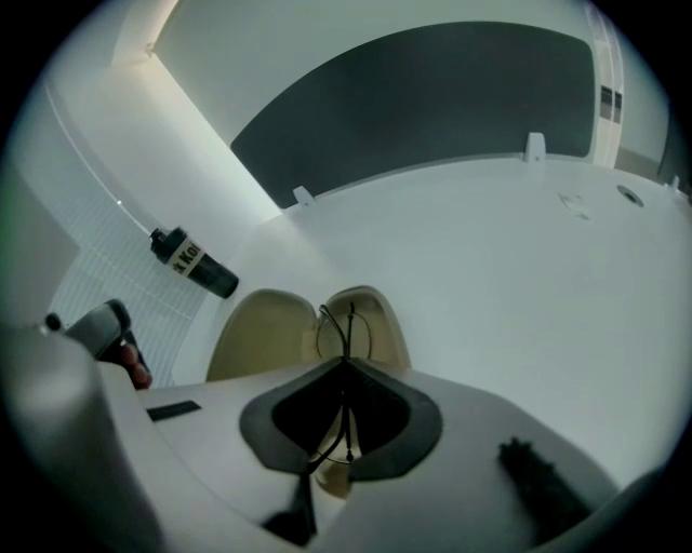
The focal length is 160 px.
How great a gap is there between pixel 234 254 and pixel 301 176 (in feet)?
1.217

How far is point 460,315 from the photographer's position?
0.125 metres

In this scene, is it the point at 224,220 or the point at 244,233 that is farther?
the point at 244,233

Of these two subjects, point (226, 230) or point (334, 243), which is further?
point (226, 230)

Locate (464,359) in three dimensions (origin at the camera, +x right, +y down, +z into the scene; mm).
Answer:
(93, 68, 105)

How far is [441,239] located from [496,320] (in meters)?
0.108

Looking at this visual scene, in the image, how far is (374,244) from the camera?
0.222 metres

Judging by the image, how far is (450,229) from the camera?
17.9 centimetres

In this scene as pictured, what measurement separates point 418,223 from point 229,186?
69.9 cm

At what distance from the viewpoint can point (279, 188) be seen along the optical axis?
1.316 ft

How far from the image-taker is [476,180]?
0.204 m

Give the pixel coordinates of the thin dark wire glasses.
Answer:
[349,321]

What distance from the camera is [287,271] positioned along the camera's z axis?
0.927 ft

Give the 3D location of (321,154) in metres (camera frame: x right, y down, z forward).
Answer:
(-0.055, -0.258, 0.304)

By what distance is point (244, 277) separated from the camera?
1.178ft

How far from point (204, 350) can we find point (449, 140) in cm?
65.4

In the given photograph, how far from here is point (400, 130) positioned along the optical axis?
0.754 ft

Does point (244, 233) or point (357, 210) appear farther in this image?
point (244, 233)
